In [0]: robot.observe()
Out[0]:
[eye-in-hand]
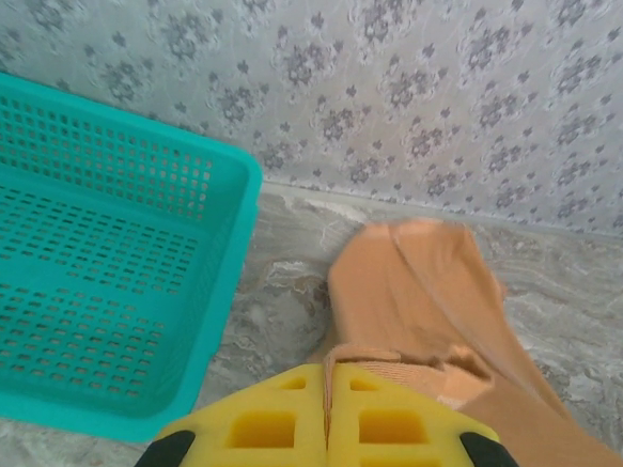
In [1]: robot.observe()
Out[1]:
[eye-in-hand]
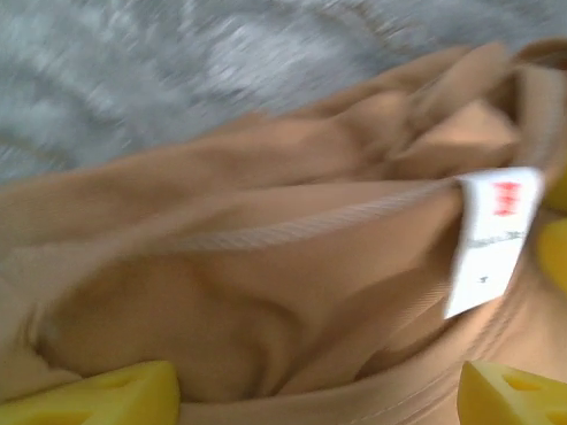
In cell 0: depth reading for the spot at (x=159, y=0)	0.364 m.
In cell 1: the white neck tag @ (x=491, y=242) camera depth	0.102 m.
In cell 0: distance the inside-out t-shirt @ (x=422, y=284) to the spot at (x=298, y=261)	0.144 m.
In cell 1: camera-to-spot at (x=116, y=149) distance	0.115 m.
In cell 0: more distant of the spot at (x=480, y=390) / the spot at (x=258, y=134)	The spot at (x=258, y=134).
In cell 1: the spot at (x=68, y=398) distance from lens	0.076 m.
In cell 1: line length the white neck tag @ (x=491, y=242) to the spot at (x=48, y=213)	0.098 m.
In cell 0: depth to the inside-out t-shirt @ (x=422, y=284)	0.477 m.
